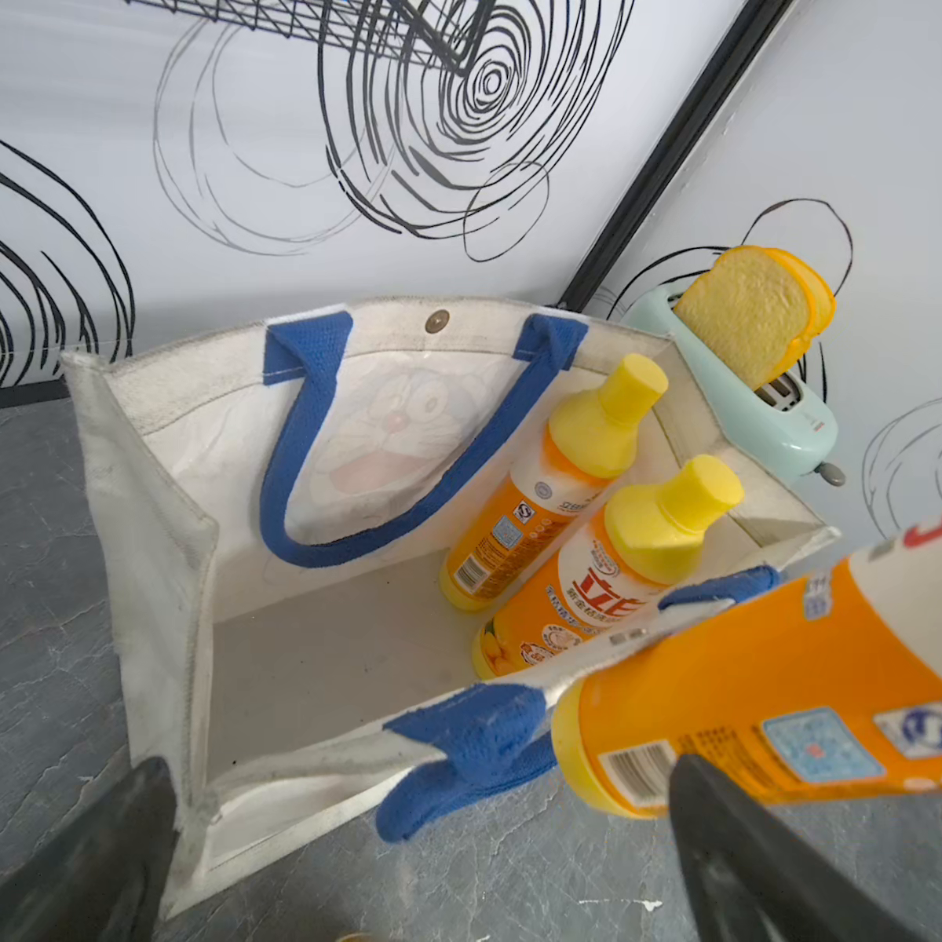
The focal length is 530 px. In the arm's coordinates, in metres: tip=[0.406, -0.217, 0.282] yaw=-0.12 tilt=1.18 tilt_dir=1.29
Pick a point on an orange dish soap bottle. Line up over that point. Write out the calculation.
Orange dish soap bottle: at (564, 472)
Where the gripper would land: (243, 878)
Gap right in the picture ≈ 0.127 m
Gap up in the picture ≈ 0.174 m
Picture right, in the arm's axes = (cos(yaw), sin(yaw)) = (cos(-0.12), sin(-0.12)) = (0.993, -0.120)
Picture up, in the arm's axes = (-sin(yaw), cos(yaw)) = (0.120, 0.993)
Move = gap right * picture right + gap up * picture up = 0.127 * (0.993, -0.120) + 0.174 * (0.120, 0.993) = (0.147, 0.158) m
Target = tip + move = (0.406, -0.217) + (0.147, 0.158) = (0.553, -0.059) m
Distance to move = sqrt(0.147^2 + 0.158^2) = 0.216 m
Lined up to begin with (within 0.02 m)? 0.216 >= 0.02, so no
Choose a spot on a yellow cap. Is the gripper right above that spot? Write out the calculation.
Yellow cap: at (632, 387)
Where the gripper would land: (243, 878)
Gap right in the picture ≈ 0.131 m
Gap up in the picture ≈ 0.184 m
Picture right, in the arm's axes = (cos(yaw), sin(yaw)) = (cos(-0.12), sin(-0.12)) = (0.993, -0.120)
Picture up, in the arm's axes = (-sin(yaw), cos(yaw)) = (0.120, 0.993)
Move = gap right * picture right + gap up * picture up = 0.131 * (0.993, -0.120) + 0.184 * (0.120, 0.993) = (0.152, 0.167) m
Target = tip + move = (0.406, -0.217) + (0.152, 0.167) = (0.558, -0.050) m
Distance to move = sqrt(0.152^2 + 0.167^2) = 0.226 m
Lined up (within 0.02 m)? 0.226 >= 0.02, so no
